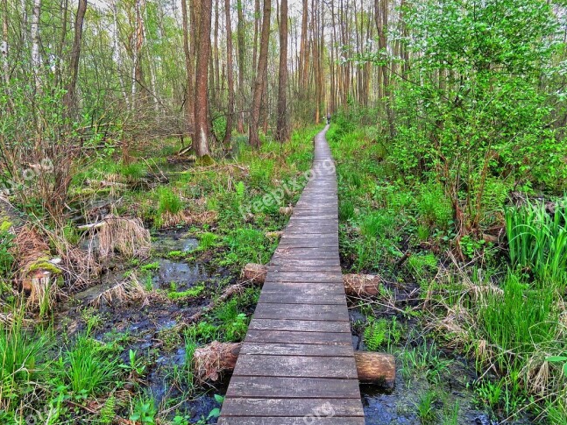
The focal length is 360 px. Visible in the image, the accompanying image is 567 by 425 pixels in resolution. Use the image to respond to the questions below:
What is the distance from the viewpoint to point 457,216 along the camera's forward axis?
195 inches

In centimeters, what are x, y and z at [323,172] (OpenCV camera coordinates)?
(122, -119, 1050)

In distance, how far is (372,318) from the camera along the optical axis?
12.3 feet

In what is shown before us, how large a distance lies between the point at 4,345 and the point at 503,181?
6510 millimetres

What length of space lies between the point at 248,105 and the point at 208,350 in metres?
18.9

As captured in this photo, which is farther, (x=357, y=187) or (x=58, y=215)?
(x=357, y=187)

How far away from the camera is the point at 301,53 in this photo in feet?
77.5

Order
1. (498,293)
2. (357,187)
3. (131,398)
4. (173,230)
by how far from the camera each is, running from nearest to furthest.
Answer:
1. (131,398)
2. (498,293)
3. (173,230)
4. (357,187)

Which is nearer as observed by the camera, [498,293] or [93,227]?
[498,293]

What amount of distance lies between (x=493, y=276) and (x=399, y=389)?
2240 mm

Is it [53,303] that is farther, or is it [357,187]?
[357,187]

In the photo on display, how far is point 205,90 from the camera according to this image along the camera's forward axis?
35.6ft

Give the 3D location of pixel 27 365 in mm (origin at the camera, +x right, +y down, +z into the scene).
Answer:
(-1923, 1161, 2810)

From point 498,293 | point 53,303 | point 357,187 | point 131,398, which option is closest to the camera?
point 131,398

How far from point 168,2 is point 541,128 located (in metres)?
25.1

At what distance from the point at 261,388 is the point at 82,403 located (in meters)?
1.34

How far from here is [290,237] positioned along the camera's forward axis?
17.4ft

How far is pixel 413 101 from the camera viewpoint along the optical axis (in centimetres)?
572

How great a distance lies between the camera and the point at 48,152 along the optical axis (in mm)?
5523

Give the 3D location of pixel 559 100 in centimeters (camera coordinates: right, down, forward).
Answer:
(361, -146, 441)

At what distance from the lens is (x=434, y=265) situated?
442 centimetres

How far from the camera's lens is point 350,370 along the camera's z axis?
2480mm

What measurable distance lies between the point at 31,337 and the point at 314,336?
2713 millimetres
